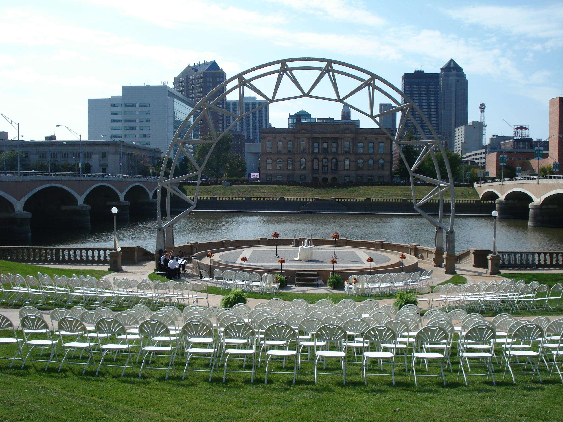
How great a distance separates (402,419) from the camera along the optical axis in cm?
601

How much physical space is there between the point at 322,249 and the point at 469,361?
21.6 metres

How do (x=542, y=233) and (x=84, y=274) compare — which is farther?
(x=542, y=233)

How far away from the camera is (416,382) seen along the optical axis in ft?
24.5

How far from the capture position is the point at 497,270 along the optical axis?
2306 centimetres

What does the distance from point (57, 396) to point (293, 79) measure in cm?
1979

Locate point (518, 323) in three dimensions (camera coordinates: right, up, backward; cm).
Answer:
(462, -219, -902)

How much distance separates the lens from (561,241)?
1989 inches

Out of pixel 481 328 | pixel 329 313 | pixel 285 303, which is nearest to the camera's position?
pixel 481 328

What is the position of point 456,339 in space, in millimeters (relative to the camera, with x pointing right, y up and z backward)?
(4092, -3019, -10859)

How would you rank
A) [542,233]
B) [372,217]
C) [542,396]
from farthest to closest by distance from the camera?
[372,217] > [542,233] > [542,396]

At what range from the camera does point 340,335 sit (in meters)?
8.41

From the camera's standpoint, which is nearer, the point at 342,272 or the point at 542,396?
the point at 542,396

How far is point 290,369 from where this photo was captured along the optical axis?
8477 millimetres

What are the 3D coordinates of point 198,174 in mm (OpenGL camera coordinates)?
(-4468, 1971, -24875)

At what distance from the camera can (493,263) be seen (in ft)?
75.6

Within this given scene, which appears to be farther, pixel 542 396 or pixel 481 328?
pixel 481 328

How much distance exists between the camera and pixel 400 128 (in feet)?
81.3

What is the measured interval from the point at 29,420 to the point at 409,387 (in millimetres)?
5399

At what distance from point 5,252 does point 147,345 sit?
20.2 metres

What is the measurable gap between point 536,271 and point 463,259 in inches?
214

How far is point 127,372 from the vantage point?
7.98 meters

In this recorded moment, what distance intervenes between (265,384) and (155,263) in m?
19.7
